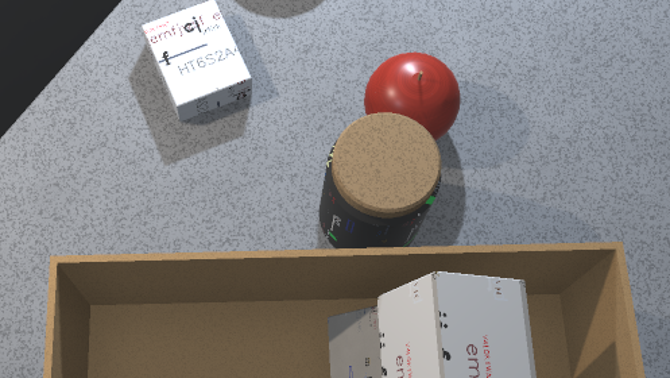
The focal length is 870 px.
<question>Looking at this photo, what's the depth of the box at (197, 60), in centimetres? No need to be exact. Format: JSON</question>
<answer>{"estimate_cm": 73}</answer>
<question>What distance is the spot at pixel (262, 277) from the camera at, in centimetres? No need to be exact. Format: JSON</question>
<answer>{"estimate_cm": 62}</answer>
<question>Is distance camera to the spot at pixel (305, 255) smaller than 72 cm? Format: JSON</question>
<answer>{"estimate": true}</answer>
